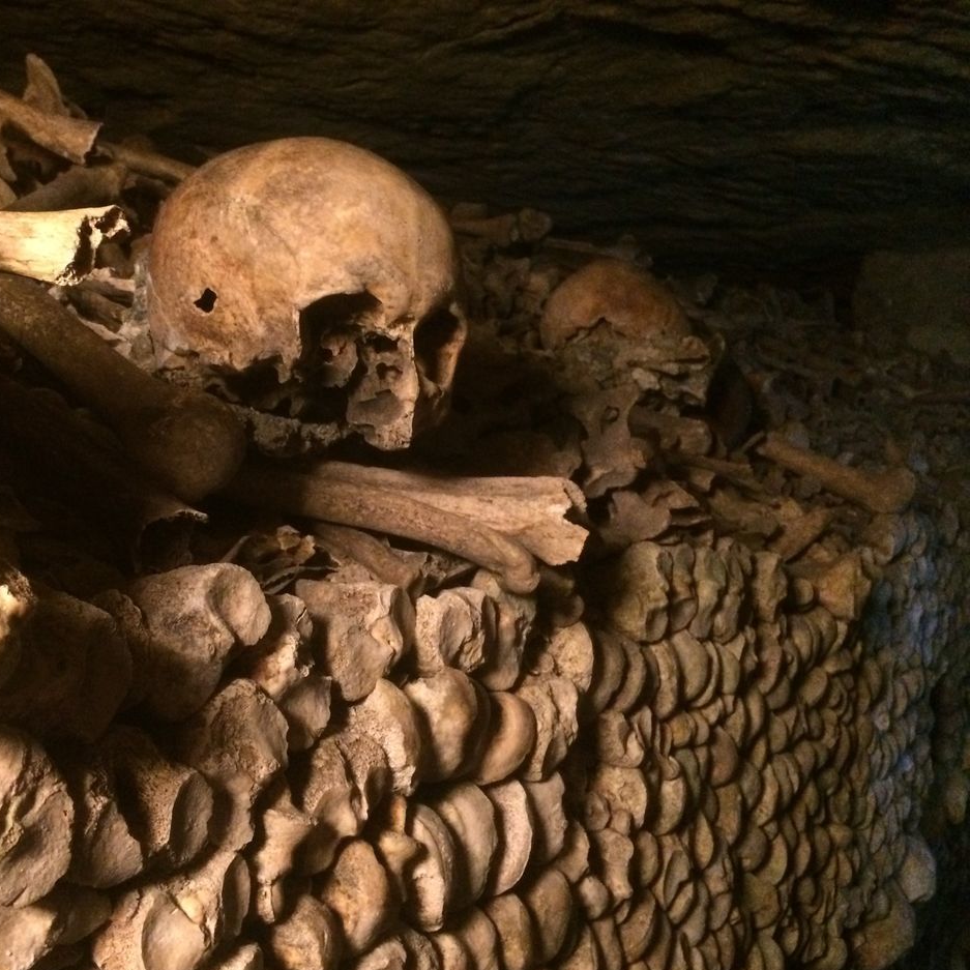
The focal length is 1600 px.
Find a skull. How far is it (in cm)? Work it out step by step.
Position in the image: (307, 289)
Opposite edges: (162, 207), (453, 372)
Size in pixels = sqrt((453 - 162)**2 + (372 - 207)**2) = 335 px
Physical size ~ 15.3 cm
Depth = focal length * physical size / size in pixels = 1600 * 15.3 / 335 = 73.1 cm
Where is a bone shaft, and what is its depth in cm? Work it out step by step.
Position in the image: (386, 517)
Opposite edges: (235, 477), (534, 564)
Size in pixels = sqrt((534 - 235)**2 + (564 - 477)**2) = 311 px
Physical size ~ 15.5 cm
Depth = focal length * physical size / size in pixels = 1600 * 15.5 / 311 = 79.7 cm
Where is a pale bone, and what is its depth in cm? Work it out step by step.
Position in the image: (435, 510)
Opposite edges: (236, 478), (586, 537)
Size in pixels = sqrt((586 - 236)**2 + (537 - 478)**2) = 355 px
Physical size ~ 17.8 cm
Depth = focal length * physical size / size in pixels = 1600 * 17.8 / 355 = 80.2 cm
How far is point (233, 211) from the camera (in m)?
0.731
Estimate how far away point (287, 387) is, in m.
0.756
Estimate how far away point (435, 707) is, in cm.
74.0
